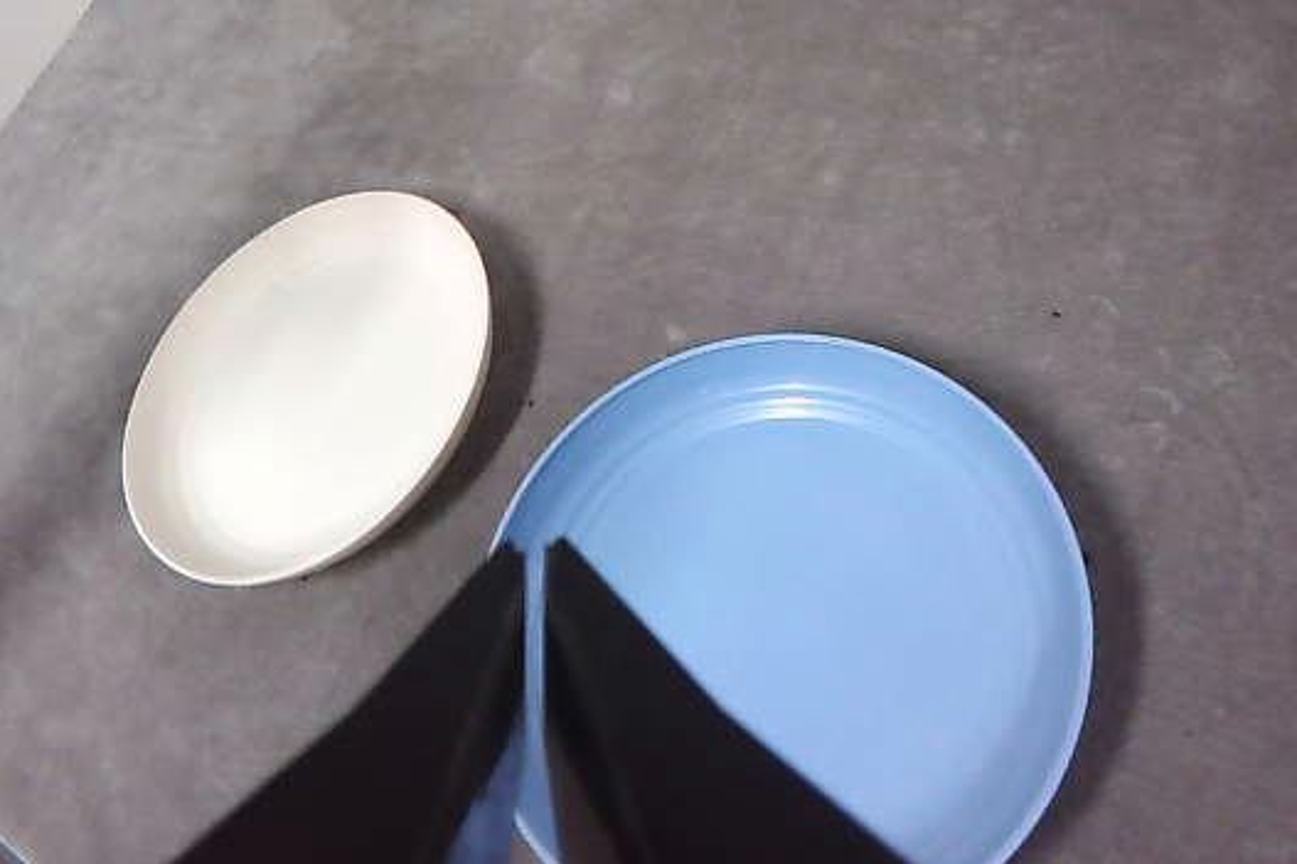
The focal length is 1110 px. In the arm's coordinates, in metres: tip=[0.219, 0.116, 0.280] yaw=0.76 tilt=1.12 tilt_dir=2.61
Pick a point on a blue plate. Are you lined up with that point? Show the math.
Blue plate: pixel (818, 587)
Going straight down, the gripper lands: below the picture
Gap right in the picture ~ -0.028 m
Gap up in the picture ~ 0.107 m
Picture right, in the arm's axes = (cos(yaw), sin(yaw)) = (cos(0.76), sin(0.76)) = (0.725, 0.689)
Picture up, in the arm's axes = (-sin(yaw), cos(yaw)) = (-0.689, 0.725)
Move = gap right * picture right + gap up * picture up = -0.028 * (0.725, 0.689) + 0.107 * (-0.689, 0.725) = (-0.094, 0.058) m
Goal = tip + move = (0.219, 0.116) + (-0.094, 0.058) = (0.125, 0.174) m
Distance to move = sqrt((-0.094)**2 + 0.058**2) = 0.110 m
Lined up (within 0.02 m)? 0.110 >= 0.02, so no
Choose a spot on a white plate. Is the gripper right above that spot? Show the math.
White plate: pixel (313, 387)
Going straight down, the gripper lands: below the picture
Gap right in the picture ~ -0.245 m
Gap up in the picture ~ 0.248 m
Picture right, in the arm's axes = (cos(yaw), sin(yaw)) = (cos(0.76), sin(0.76)) = (0.725, 0.689)
Picture up, in the arm's axes = (-sin(yaw), cos(yaw)) = (-0.689, 0.725)
Move = gap right * picture right + gap up * picture up = -0.245 * (0.725, 0.689) + 0.248 * (-0.689, 0.725) = (-0.348, 0.011) m
Goal = tip + move = (0.219, 0.116) + (-0.348, 0.011) = (-0.129, 0.127) m
Distance to move = sqrt((-0.348)**2 + 0.011**2) = 0.348 m
Lined up (within 0.02 m)? 0.348 >= 0.02, so no
